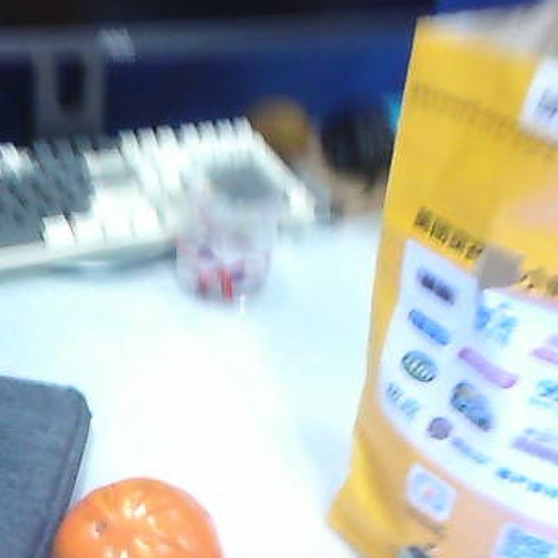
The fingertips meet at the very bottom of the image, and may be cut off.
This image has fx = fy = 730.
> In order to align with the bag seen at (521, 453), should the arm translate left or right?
right
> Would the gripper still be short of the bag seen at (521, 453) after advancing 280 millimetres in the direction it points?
No
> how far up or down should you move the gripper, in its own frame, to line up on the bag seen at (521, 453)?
109 millimetres down
